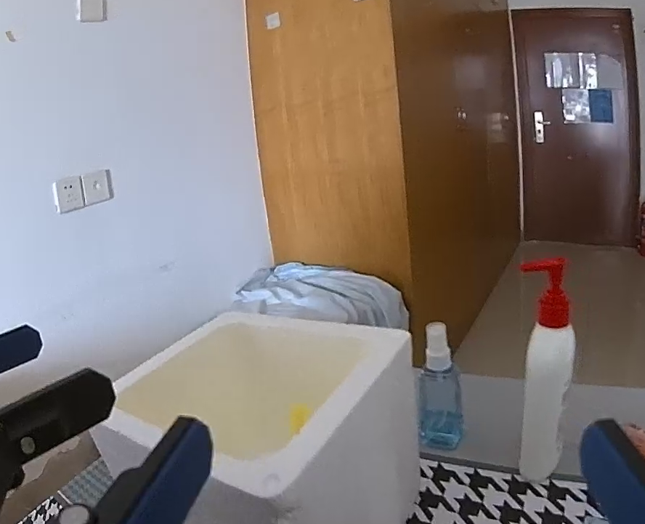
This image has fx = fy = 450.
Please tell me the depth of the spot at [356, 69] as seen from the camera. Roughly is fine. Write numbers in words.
One hundred thirty-seven centimetres.
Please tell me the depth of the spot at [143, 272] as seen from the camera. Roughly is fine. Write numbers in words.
One hundred twenty-eight centimetres.
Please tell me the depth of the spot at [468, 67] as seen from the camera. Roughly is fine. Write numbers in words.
Two hundred three centimetres.
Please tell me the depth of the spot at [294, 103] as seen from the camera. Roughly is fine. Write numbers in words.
One hundred fifty-three centimetres.
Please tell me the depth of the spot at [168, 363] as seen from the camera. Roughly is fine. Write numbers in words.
Thirty-two centimetres.
